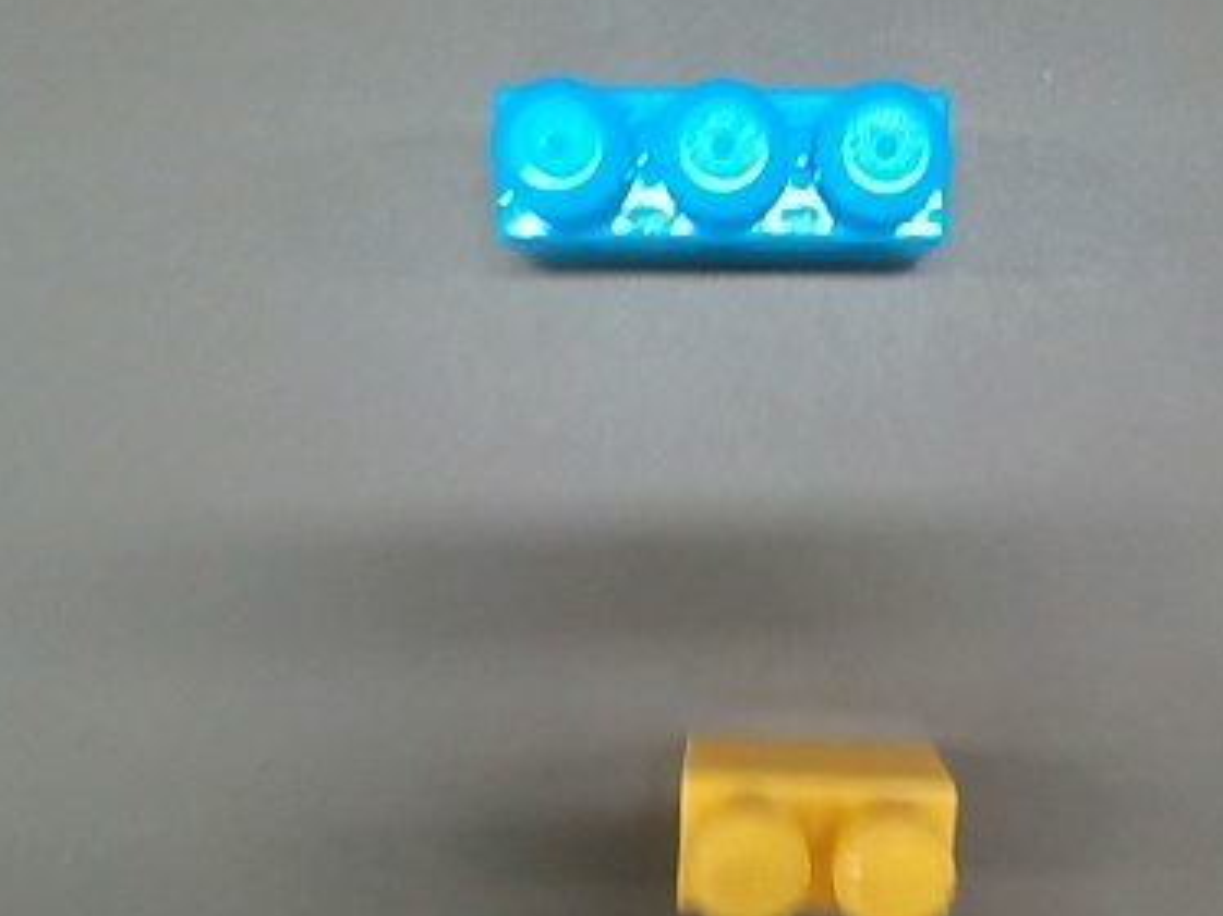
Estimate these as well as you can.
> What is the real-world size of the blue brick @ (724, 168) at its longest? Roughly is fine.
3 inches
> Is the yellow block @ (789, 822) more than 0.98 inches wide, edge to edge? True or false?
true
